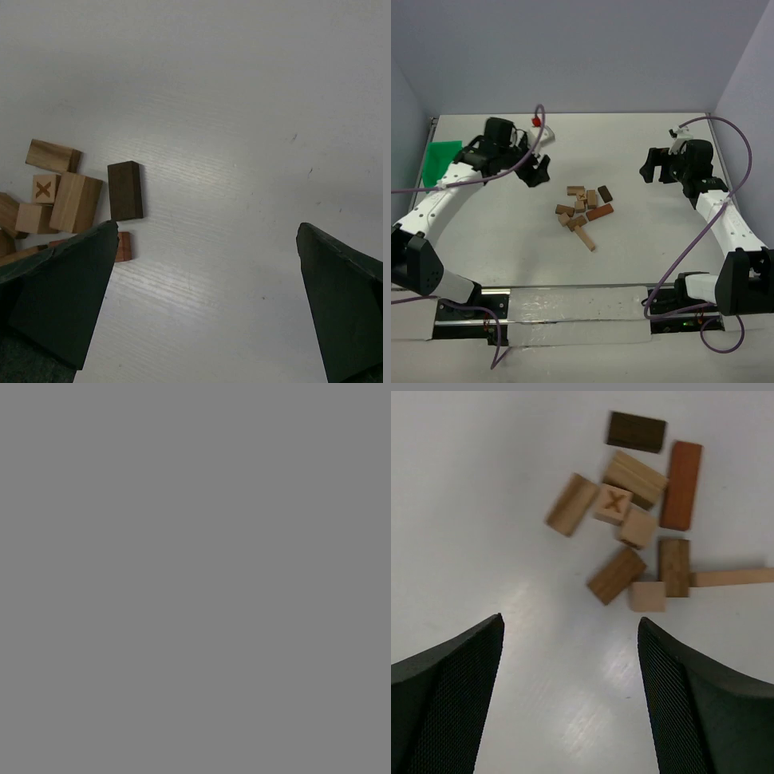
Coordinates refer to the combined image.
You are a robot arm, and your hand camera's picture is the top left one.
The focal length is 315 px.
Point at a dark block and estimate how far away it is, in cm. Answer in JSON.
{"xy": [124, 190], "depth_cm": 31.8}
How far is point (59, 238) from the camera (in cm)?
34.8
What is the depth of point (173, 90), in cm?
33.4
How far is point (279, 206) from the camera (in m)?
0.293
